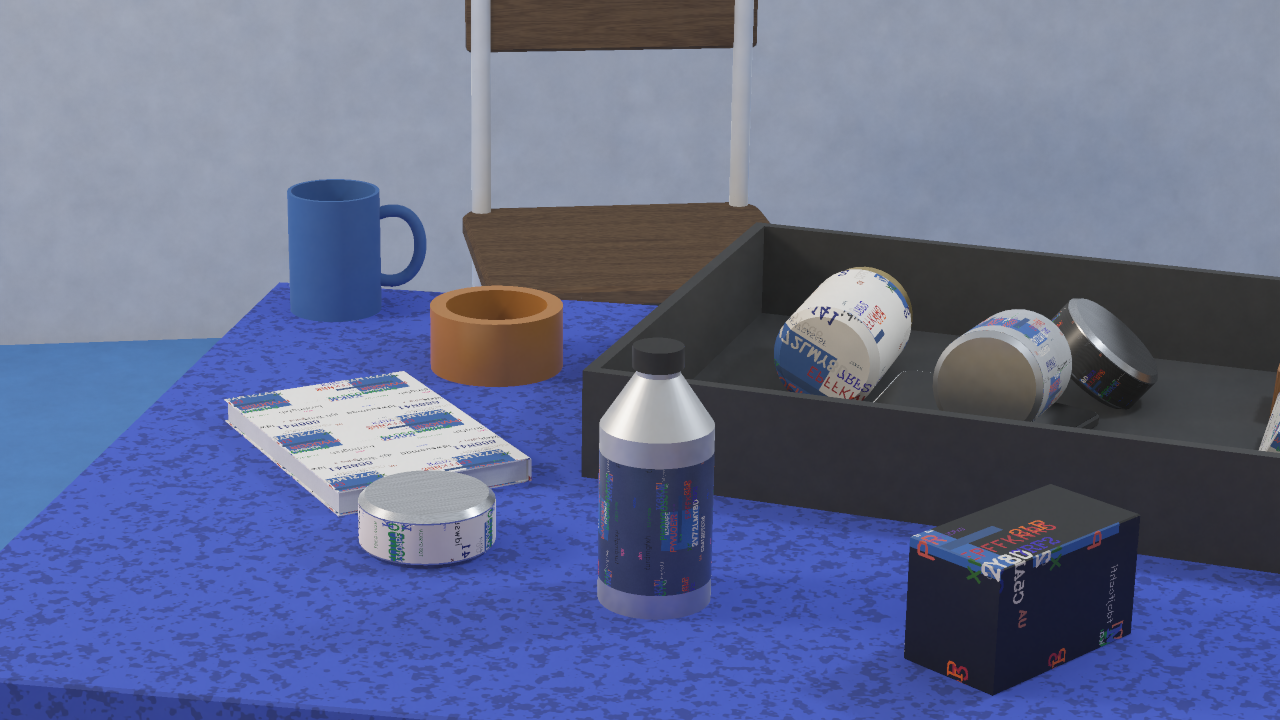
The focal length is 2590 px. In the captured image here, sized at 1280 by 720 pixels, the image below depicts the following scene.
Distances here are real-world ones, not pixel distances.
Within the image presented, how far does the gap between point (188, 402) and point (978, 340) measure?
1.877ft

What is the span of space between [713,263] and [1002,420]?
0.385 m

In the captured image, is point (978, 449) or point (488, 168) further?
point (488, 168)

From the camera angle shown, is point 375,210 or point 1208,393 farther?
point 375,210

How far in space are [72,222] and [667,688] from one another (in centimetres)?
332.3

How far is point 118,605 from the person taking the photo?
1.521 m

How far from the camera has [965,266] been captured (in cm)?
201.3

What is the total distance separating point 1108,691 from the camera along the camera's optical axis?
4.695ft

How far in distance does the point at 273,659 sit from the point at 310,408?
0.377m

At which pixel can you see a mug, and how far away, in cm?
(342, 249), 203.3 cm

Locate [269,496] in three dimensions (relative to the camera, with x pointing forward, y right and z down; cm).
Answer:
(169.1, -24.1, 8.9)

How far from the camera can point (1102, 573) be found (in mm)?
1468

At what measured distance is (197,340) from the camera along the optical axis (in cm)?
465.4

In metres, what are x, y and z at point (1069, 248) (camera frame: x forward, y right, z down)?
(4.879, 0.808, -0.210)

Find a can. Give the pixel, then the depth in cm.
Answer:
[1004,368], 169.4 cm

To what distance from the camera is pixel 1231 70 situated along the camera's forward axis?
4.819m

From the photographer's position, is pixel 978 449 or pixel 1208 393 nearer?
pixel 978 449

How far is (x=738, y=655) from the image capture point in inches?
57.81

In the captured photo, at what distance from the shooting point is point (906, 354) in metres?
1.984
